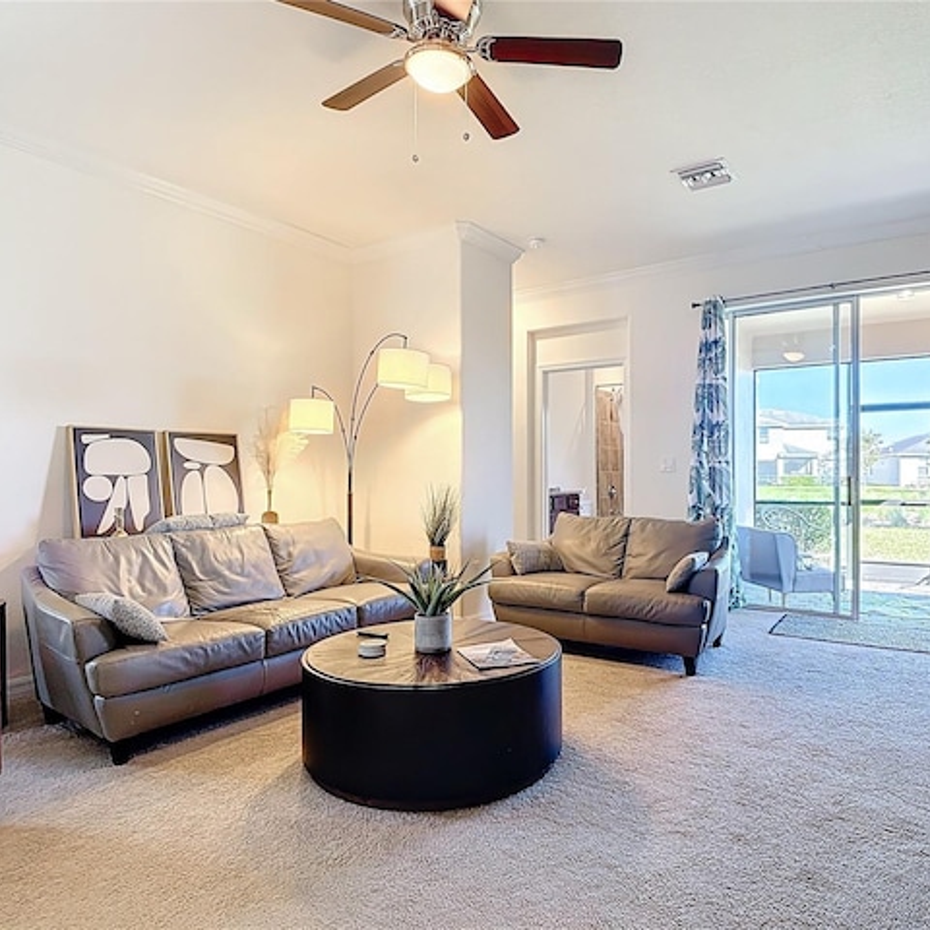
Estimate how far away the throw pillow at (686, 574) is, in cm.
405.1
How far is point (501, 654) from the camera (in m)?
2.711
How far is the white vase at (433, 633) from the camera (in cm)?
280.1
